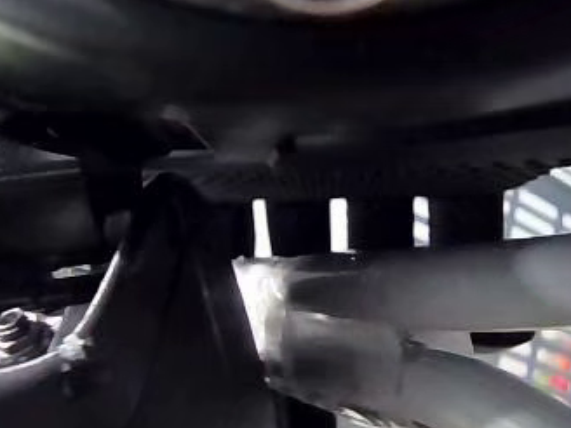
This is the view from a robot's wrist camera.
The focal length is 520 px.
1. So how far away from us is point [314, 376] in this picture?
It's about 8.4 centimeters away.
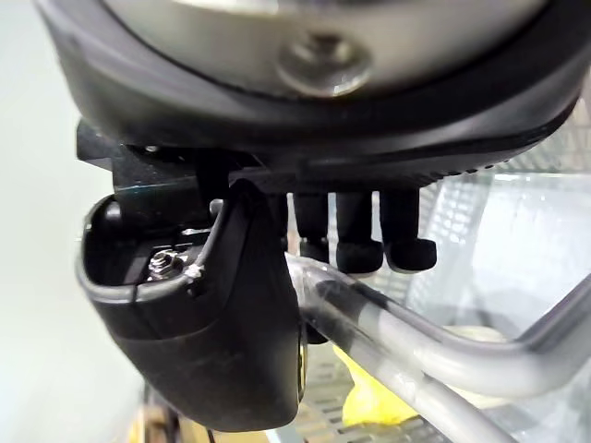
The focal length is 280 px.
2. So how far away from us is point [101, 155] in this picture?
It's about 6.3 centimeters away.
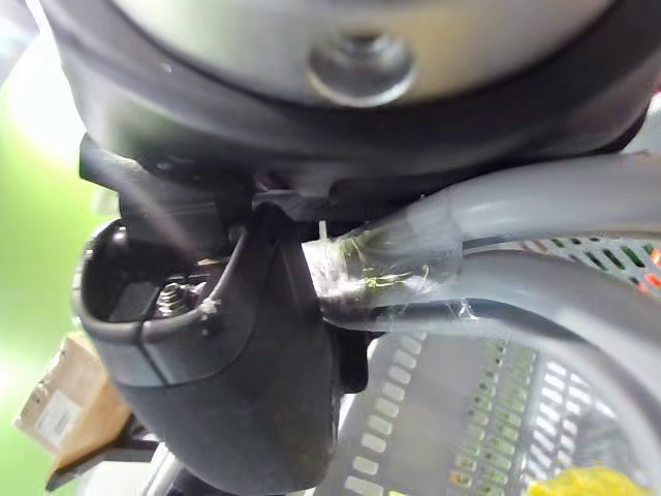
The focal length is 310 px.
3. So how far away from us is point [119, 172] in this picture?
It's about 6.2 centimeters away.
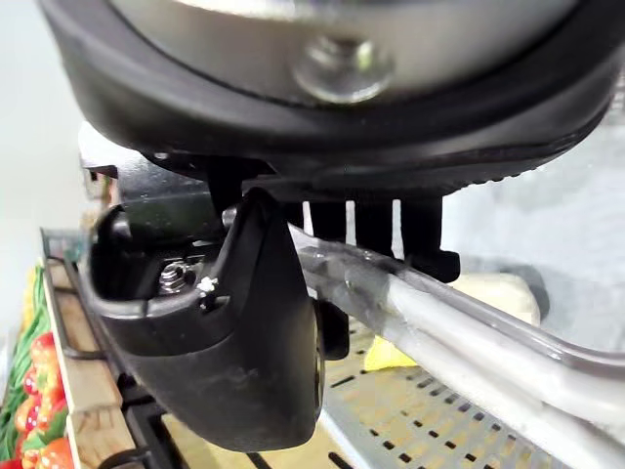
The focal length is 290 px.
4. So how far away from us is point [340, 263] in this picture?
It's about 9.8 centimeters away.
